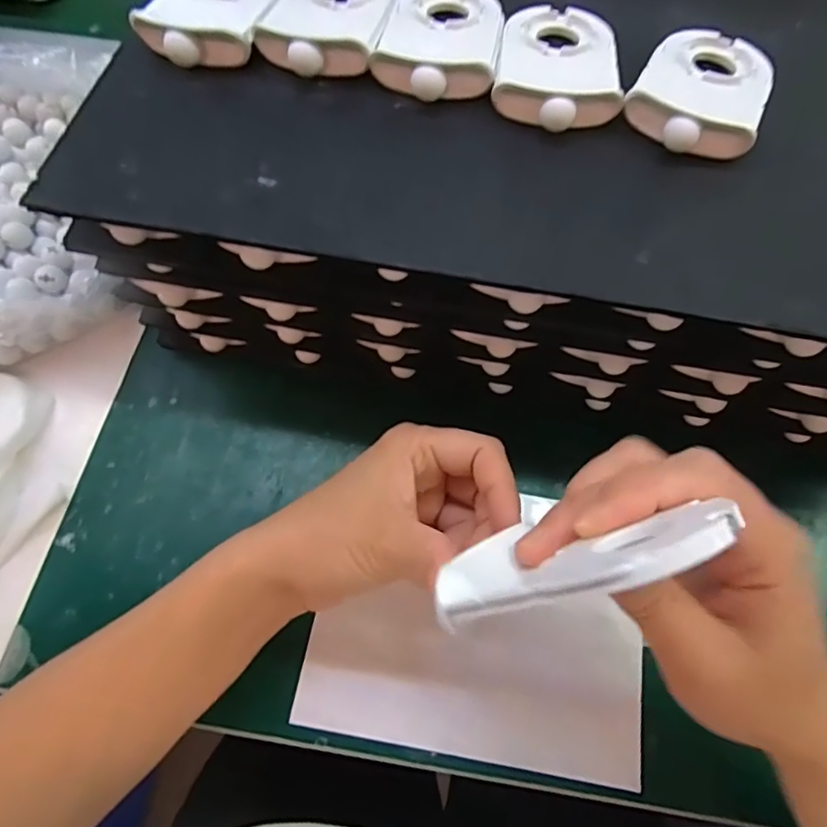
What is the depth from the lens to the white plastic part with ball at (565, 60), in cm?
27.2
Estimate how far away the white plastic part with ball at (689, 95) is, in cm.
26.7
